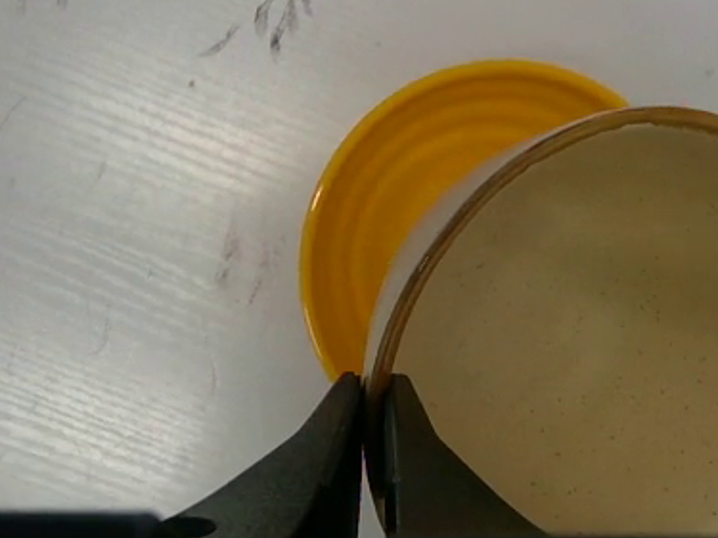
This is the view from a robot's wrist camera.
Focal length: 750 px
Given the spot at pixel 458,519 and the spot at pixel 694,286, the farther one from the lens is the spot at pixel 694,286.
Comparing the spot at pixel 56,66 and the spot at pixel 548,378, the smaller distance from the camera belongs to the spot at pixel 548,378.
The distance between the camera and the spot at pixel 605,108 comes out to 22.5cm.
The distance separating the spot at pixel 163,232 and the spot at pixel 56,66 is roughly 6.4cm.
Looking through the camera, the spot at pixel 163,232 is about 26.2cm away.
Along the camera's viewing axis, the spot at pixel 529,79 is 22.0cm out.
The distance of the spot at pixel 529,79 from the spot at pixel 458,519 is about 20.4cm.
